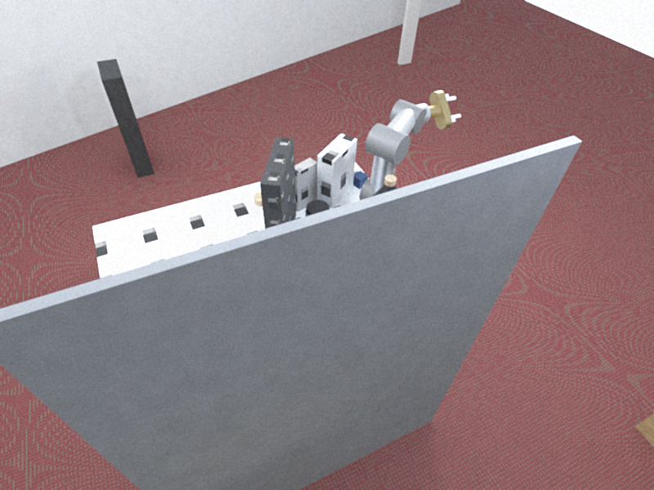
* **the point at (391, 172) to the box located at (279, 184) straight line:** 345 millimeters.
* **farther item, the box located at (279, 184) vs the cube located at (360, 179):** The cube.
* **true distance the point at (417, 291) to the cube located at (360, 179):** 717 millimeters.
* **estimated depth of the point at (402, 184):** 2886 millimeters.
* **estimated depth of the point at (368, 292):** 831 millimeters.
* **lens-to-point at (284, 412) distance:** 1053 millimeters.
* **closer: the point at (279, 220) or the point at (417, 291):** The point at (417, 291).
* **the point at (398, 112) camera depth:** 1430 millimeters.
